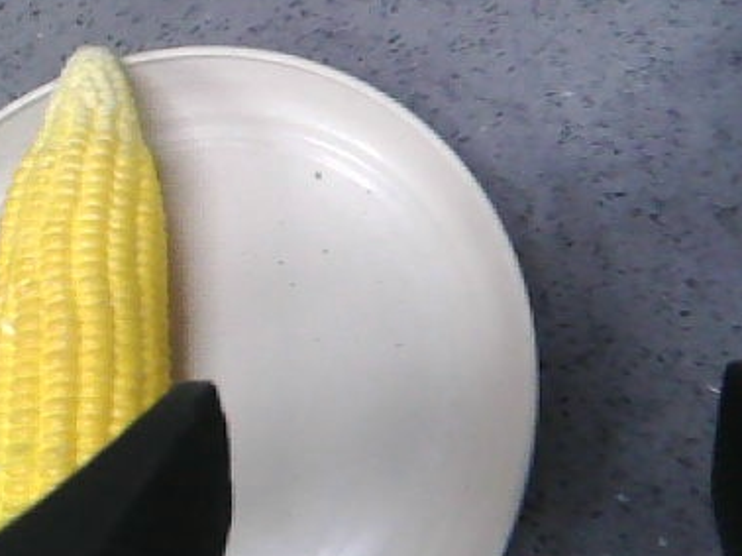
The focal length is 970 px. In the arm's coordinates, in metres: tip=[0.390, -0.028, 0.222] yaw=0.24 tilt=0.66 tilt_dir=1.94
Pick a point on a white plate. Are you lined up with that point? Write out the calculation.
White plate: pixel (350, 301)
Going straight down, the gripper lands at: (509, 455)
Offset right in the picture ≈ -0.046 m
Offset up in the picture ≈ 0.042 m
Picture right, in the arm's axes = (cos(yaw), sin(yaw)) = (cos(0.24), sin(0.24)) = (0.971, 0.238)
Picture up, in the arm's axes = (-sin(yaw), cos(yaw)) = (-0.238, 0.971)
Move = offset right · picture right + offset up · picture up = -0.046 · (0.971, 0.238) + 0.042 · (-0.238, 0.971) = (-0.055, 0.030) m
Goal = tip + move = (0.390, -0.028) + (-0.055, 0.030) = (0.335, 0.002) m
Length of the move = √((-0.055)² + 0.030²) = 0.063 m
Lined up (within 0.02 m)? 0.063 ≥ 0.02, so no
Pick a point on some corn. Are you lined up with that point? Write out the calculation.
Corn: pixel (71, 366)
Going straight down, the gripper lands at: (509, 455)
Offset right in the picture ≈ -0.105 m
Offset up in the picture ≈ 0.020 m
Picture right, in the arm's axes = (cos(yaw), sin(yaw)) = (cos(0.24), sin(0.24)) = (0.971, 0.238)
Picture up, in the arm's axes = (-sin(yaw), cos(yaw)) = (-0.238, 0.971)
Move = offset right · picture right + offset up · picture up = -0.105 · (0.971, 0.238) + 0.020 · (-0.238, 0.971) = (-0.107, -0.006) m
Goal = tip + move = (0.390, -0.028) + (-0.107, -0.006) = (0.283, -0.034) m
Length of the move = √((-0.107)² + (-0.006)²) = 0.107 m
Lined up (within 0.02 m)? 0.107 ≥ 0.02, so no
